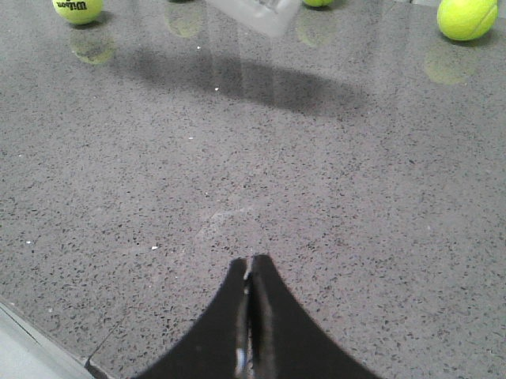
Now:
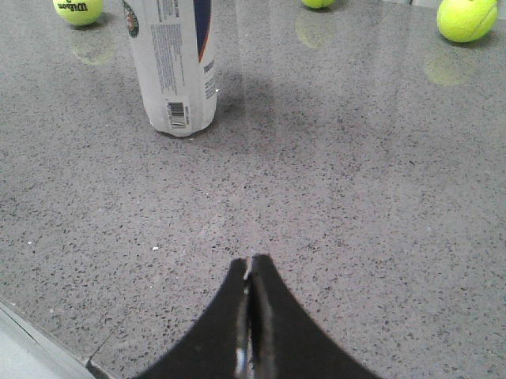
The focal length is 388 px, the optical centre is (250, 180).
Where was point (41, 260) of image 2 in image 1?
[40, 260]
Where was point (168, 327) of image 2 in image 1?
[167, 326]
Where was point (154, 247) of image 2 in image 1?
[153, 246]
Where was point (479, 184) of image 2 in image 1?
[479, 183]
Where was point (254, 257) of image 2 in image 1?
[253, 257]
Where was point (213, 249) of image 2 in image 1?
[213, 248]
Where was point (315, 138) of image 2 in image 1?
[315, 137]
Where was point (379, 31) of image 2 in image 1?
[379, 30]
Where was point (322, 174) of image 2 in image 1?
[321, 173]
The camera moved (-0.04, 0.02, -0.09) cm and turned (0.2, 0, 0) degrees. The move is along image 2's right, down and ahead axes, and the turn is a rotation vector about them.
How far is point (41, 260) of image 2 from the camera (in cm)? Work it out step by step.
Match in image 1: (40, 260)
Lens distortion: small
Corrected for the turn = (40, 260) rotated by (-0.2, 0, 0) degrees = (40, 261)
Shift in x = 40 - 41 = -1 px, too small to triangulate
Depth by eye ≈ 29.6 cm
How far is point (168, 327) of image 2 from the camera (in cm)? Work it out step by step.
Match in image 1: (167, 326)
Lens distortion: small
Corrected for the turn = (167, 326) rotated by (-0.2, 0, 0) degrees = (167, 328)
Shift in x = 167 - 168 = -1 px, too small to triangulate
Depth by eye ≈ 25.4 cm
